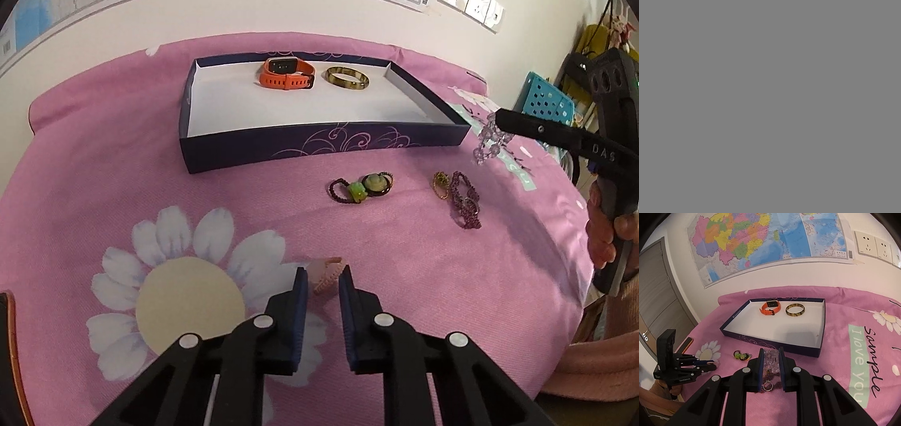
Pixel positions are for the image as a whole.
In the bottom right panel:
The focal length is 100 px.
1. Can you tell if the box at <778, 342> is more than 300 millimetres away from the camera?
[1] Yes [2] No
2
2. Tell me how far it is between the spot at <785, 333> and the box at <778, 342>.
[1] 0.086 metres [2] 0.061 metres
2
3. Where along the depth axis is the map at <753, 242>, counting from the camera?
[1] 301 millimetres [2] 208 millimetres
1
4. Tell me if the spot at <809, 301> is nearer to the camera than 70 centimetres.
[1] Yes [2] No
1
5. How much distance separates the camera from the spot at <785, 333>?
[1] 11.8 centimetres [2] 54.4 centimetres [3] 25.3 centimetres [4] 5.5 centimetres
3
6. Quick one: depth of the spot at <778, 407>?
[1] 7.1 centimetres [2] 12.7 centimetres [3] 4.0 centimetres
2
